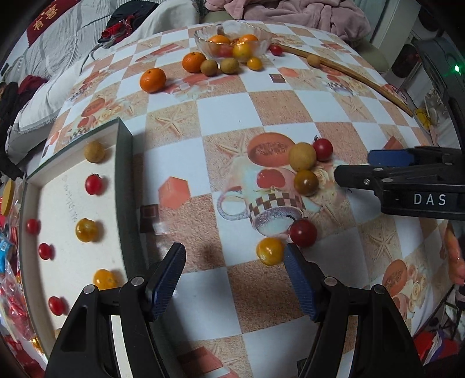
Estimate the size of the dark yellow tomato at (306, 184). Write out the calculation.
Actual size ≈ 2.3 cm
Opposite edges: (306, 169), (306, 196)
Apparent size = 196 − 169 = 27 px
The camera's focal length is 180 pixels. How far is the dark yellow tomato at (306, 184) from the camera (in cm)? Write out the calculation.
Distance = focal length × actual size ÷ apparent size = 180 × 2.3 ÷ 27 = 15.3 cm
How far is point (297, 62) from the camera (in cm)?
23.5
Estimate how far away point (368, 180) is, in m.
0.103
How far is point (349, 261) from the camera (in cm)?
13.6
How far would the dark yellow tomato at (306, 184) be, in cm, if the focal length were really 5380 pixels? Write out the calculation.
Distance = focal length × actual size ÷ apparent size = 5380 × 2.3 ÷ 27 = 458.3 cm
